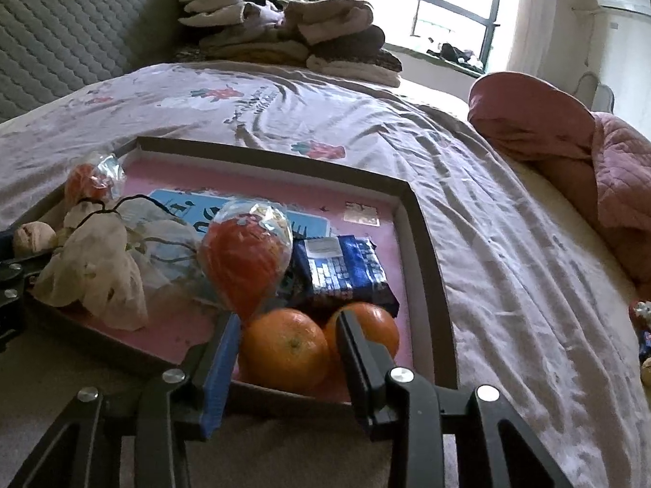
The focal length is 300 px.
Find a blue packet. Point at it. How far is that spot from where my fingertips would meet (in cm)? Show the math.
Where the fingertips would meet: at (292, 324), depth: about 12.9 cm
Blue packet: at (337, 270), depth: about 16.5 cm
Forward = object depth - fingertip depth = 16.5 - 12.9 = 3.6 cm
Right of the fingertips: about 2.5 cm
Down from the fingertips: about -2.1 cm
Straight-line distance = sqrt(forward^2 + right^2 + down^2) = sqrt(3.6^2 + 2.5^2 + (-2.1)^2) = 4.9 cm
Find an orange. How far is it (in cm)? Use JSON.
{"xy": [283, 351], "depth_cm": 10.9}
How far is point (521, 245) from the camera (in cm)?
26.3
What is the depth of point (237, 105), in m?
0.483
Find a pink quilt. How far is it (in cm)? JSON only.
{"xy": [516, 102], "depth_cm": 53.1}
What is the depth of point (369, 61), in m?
0.991
